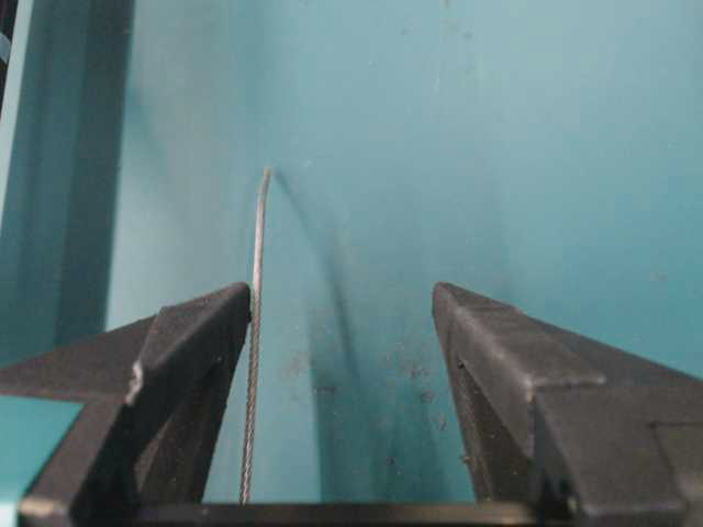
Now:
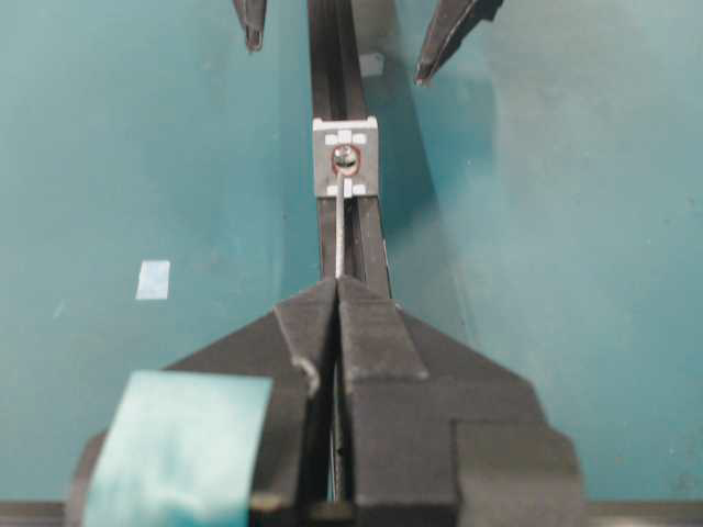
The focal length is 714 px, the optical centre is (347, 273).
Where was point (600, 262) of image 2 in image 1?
[300, 90]
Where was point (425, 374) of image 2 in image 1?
on the gripper
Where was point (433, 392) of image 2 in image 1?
on the gripper
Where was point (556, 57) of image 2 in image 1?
out of view
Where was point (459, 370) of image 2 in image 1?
on the gripper
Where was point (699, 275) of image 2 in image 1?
[411, 109]
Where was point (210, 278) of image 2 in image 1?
out of view
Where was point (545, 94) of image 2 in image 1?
out of view
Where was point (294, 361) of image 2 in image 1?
on the gripper
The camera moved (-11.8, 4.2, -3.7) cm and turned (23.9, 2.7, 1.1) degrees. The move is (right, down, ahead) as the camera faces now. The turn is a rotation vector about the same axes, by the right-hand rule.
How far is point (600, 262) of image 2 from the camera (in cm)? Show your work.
Same point in image 1: (300, 90)
Lens distortion: small
Corrected for the turn = (300, 90) rotated by (-23.9, -2.7, -1.1) degrees = (266, 394)
Disparity in x = 266 − 600 = -334 px
Pixels from centre = 266 − 347 = -81 px
Depth = (focal length × move right − pixels from centre × move ahead) / disparity = (714 × (-11.8) − (-81) × (-3.7)) / (-334) = (-8425.2 − 299.7) / (-334) = -8724.9 / (-334) = 26.1 cm
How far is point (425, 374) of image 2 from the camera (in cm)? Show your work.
Same point in image 1: it moves with the camera, so can't triangulate
Depth ≈ 9.5 cm
